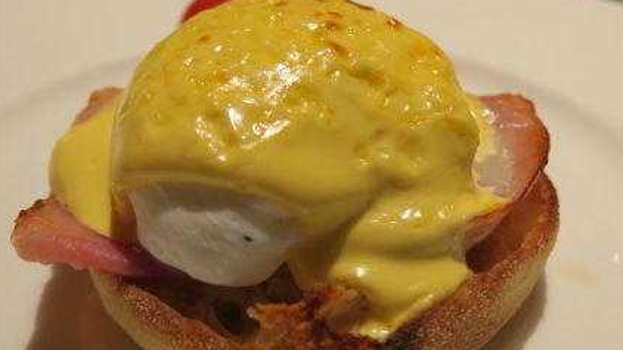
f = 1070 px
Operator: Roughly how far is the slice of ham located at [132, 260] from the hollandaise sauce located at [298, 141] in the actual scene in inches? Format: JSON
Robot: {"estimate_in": 1.7}
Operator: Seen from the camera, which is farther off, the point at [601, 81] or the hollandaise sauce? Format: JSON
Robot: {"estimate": "point at [601, 81]"}
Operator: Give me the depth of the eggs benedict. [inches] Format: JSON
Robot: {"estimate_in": 7.6}
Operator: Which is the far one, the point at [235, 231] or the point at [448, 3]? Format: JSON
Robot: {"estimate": "point at [448, 3]"}
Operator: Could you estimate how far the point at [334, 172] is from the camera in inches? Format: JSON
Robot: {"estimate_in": 7.6}
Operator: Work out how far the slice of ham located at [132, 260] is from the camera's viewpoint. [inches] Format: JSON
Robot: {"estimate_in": 8.4}
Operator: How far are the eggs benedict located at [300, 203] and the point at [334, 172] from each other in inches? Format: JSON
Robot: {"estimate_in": 0.3}
